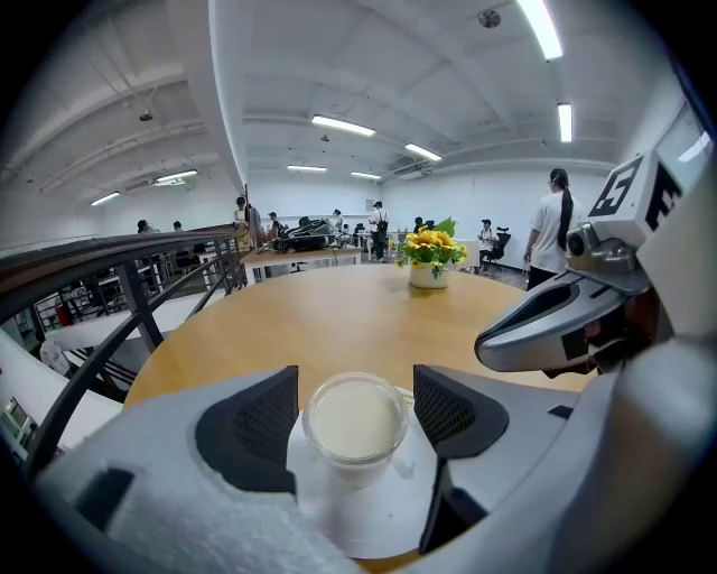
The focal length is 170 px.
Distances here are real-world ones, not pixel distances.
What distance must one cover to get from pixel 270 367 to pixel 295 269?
342.6 cm

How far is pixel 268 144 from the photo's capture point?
345.2 cm

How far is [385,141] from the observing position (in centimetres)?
378.8

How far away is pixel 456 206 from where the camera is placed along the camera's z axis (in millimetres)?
4633

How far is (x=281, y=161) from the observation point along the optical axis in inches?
178.04

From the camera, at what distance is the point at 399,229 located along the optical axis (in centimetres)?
658.4

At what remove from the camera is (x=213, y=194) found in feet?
13.44

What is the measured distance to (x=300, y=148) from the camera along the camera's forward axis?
4004 millimetres

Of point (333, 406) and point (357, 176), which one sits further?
point (357, 176)

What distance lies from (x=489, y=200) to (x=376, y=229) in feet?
11.06

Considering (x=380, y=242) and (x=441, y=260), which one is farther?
(x=380, y=242)

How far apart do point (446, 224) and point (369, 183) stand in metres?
7.20

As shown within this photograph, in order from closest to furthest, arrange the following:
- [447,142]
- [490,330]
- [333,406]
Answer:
1. [490,330]
2. [333,406]
3. [447,142]

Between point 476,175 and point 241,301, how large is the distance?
20.047 ft

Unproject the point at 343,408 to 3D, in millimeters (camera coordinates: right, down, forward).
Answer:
(-16, 123, 146)

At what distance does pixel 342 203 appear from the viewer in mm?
6201

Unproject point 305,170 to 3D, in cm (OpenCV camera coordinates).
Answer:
(-192.0, -406.2, 517.7)

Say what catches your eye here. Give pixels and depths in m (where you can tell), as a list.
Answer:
- cup (356,420): 0.134 m
- dish (370,510)
